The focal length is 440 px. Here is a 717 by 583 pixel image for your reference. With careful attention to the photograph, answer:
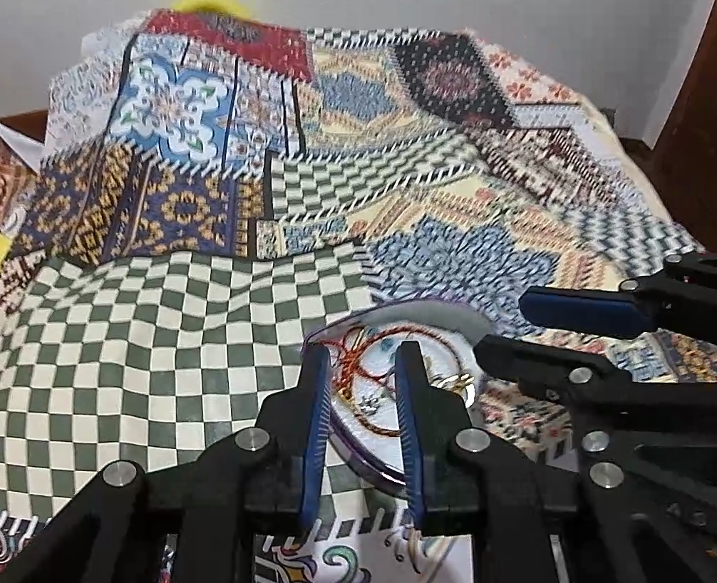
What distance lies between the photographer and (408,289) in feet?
0.901

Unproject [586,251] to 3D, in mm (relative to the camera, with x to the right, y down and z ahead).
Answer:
(163, -26, 283)

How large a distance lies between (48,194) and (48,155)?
6.6cm

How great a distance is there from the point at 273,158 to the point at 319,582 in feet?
1.231

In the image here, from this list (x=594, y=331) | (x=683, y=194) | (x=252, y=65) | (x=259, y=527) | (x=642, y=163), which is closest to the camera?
(x=259, y=527)

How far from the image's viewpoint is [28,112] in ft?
1.875

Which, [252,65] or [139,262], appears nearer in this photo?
[139,262]

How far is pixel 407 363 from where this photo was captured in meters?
0.111

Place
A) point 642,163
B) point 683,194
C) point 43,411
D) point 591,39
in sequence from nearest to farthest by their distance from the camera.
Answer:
point 43,411, point 591,39, point 683,194, point 642,163

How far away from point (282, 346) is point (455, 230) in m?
0.156

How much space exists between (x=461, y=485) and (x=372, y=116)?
53.2 cm

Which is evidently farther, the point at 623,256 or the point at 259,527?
the point at 623,256

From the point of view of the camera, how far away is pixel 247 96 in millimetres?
441

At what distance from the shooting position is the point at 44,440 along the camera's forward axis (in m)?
0.177

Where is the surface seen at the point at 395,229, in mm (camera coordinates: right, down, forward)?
(27, -44, 312)

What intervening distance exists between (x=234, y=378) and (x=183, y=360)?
0.030 metres

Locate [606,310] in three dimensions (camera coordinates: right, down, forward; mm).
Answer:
(95, 9, 150)

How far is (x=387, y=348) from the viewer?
227 mm

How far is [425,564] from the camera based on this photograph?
17.5 cm

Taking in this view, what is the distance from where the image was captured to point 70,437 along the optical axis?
0.598 ft

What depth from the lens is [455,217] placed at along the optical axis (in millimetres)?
330

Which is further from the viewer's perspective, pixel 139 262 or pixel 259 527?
pixel 139 262

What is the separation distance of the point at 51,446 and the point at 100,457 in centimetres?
3.1
